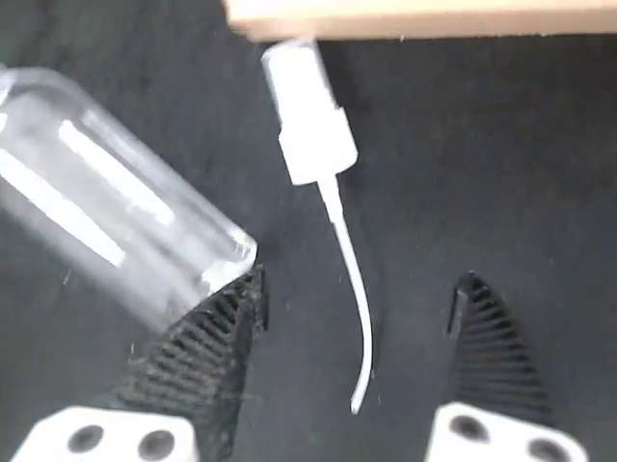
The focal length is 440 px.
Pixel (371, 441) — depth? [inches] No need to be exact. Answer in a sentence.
Along the camera's viewing axis, pixel (371, 441) is 8 inches out.
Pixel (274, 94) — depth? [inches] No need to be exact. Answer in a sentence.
Along the camera's viewing axis, pixel (274, 94) is 6 inches out.
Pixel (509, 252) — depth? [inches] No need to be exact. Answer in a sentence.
Along the camera's viewing axis, pixel (509, 252) is 7 inches out.
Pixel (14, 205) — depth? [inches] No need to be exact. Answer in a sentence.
Along the camera's viewing axis, pixel (14, 205) is 7 inches out.
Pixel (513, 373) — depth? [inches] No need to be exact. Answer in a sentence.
Along the camera's viewing axis, pixel (513, 373) is 4 inches out.
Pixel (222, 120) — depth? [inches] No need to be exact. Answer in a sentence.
Along the camera's viewing axis, pixel (222, 120) is 6 inches out.
